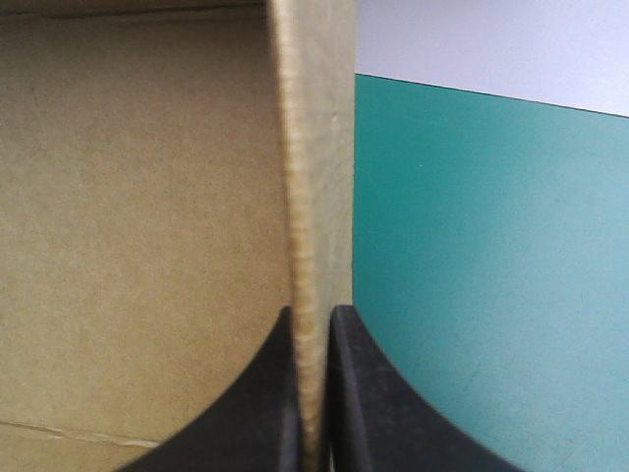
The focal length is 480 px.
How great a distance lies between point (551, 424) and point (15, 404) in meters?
0.352

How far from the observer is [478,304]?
0.428 metres

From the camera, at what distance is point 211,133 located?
18.5 cm

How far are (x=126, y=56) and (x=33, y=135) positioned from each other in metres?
0.052

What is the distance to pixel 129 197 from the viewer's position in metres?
0.198

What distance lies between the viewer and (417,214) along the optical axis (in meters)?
0.491

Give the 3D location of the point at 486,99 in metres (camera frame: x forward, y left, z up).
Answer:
(0.538, -0.190, 0.125)

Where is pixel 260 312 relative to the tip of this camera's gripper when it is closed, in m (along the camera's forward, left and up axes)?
(0.071, 0.022, -0.007)

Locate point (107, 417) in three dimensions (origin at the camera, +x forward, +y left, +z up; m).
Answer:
(0.217, 0.091, -0.091)

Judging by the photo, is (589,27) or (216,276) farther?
(589,27)

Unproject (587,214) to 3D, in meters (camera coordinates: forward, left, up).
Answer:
(0.439, -0.245, -0.002)

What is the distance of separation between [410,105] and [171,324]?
435 millimetres

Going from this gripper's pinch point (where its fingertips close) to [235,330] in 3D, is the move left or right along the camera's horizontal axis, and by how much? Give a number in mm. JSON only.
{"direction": "left", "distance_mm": 33}

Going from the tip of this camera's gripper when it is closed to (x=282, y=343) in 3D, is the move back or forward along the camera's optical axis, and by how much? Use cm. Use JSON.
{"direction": "back", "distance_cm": 2.5}

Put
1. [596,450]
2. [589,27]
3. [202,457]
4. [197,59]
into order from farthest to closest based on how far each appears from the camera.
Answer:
[589,27]
[596,450]
[197,59]
[202,457]

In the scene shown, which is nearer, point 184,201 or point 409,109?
point 184,201

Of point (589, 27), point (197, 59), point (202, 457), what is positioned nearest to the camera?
point (202, 457)

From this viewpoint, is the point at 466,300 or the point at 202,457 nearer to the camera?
the point at 202,457

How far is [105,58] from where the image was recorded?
190 millimetres

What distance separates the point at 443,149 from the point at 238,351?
0.385 metres

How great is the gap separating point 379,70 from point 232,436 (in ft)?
1.875

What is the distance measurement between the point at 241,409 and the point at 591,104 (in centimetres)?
52.4

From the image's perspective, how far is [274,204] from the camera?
0.186 metres

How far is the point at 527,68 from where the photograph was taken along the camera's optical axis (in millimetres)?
530

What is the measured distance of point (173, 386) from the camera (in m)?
0.208

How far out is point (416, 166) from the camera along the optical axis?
0.520 meters

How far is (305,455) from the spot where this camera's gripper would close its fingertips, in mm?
38
